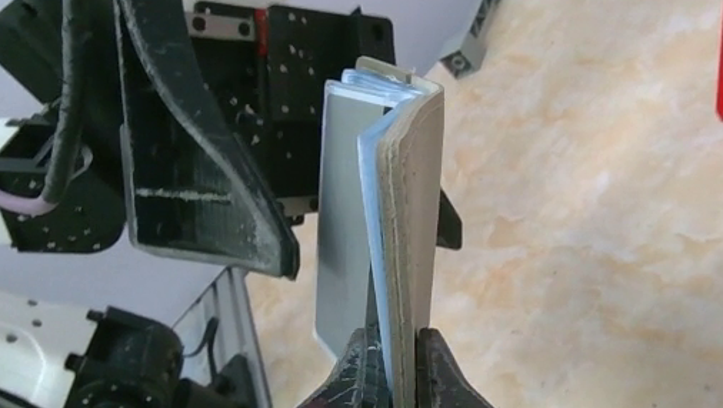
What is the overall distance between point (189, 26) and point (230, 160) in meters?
0.080

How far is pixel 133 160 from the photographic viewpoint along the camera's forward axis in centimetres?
24.4

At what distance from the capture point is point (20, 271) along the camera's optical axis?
0.748 meters

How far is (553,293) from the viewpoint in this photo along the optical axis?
0.371m

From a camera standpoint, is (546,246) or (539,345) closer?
(539,345)

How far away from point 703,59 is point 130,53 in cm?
35.2

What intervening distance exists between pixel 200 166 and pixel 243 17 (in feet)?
0.264

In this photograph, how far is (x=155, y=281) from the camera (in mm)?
797

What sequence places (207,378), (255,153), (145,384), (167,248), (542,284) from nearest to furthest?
(167,248) → (255,153) → (542,284) → (145,384) → (207,378)

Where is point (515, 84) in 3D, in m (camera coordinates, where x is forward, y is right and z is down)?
(0.563, 0.141, -0.108)

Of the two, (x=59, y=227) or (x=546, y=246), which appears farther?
(x=546, y=246)

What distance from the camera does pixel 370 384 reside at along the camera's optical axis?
0.337 ft

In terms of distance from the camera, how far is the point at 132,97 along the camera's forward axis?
0.240 meters

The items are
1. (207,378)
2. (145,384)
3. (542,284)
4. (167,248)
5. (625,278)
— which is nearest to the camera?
(167,248)

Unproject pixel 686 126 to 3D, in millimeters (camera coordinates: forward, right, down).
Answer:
(373, 203, -49)

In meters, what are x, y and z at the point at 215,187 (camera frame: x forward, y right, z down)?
(0.227, -0.051, -0.005)

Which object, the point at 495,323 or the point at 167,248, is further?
the point at 495,323

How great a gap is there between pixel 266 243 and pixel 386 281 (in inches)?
4.33

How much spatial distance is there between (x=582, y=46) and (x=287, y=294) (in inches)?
14.55

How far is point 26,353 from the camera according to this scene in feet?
1.442

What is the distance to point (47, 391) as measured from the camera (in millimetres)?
444

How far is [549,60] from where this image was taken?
543 millimetres

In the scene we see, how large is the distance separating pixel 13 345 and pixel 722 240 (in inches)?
17.82
